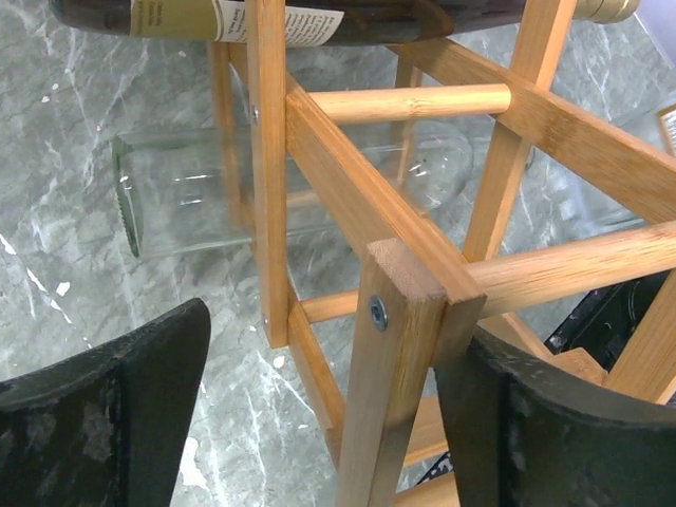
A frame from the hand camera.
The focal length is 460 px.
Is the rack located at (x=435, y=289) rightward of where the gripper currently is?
yes
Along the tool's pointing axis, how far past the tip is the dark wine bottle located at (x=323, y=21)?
The dark wine bottle located at (x=323, y=21): 10.9 cm.
